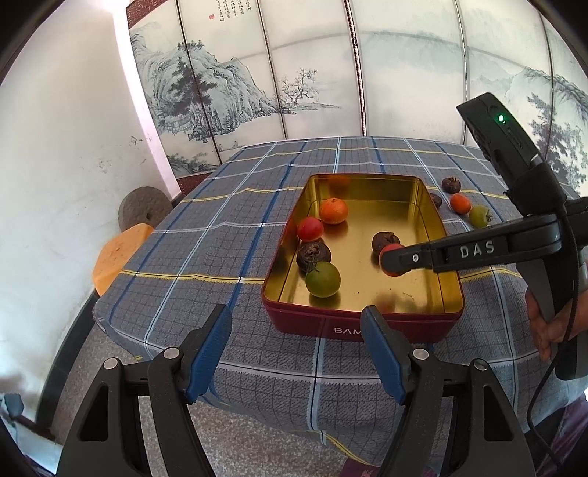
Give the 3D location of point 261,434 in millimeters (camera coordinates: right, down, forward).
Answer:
(-113, 629, 565)

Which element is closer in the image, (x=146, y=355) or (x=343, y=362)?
(x=343, y=362)

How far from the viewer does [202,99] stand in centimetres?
110.5

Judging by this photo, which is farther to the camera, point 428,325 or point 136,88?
point 136,88

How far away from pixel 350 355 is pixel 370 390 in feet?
0.13

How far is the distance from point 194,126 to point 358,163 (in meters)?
1.29

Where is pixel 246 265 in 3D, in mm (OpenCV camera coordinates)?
(-64, 22, 290)

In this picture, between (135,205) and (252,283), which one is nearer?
(252,283)

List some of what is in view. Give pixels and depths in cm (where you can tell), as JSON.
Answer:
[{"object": "round stone", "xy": [145, 211], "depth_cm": 135.1}, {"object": "orange stool", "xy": [117, 253], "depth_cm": 68.2}, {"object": "red tomato", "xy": [394, 247]}]

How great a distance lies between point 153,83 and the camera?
1012 mm

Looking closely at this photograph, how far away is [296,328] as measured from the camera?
198 mm

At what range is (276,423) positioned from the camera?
168 mm

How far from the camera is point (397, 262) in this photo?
0.555 feet

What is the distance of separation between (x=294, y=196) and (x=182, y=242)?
8.48 inches

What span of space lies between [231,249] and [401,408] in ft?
0.94

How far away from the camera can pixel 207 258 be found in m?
0.31

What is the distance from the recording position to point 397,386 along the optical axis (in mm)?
62

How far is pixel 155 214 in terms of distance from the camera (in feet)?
4.68
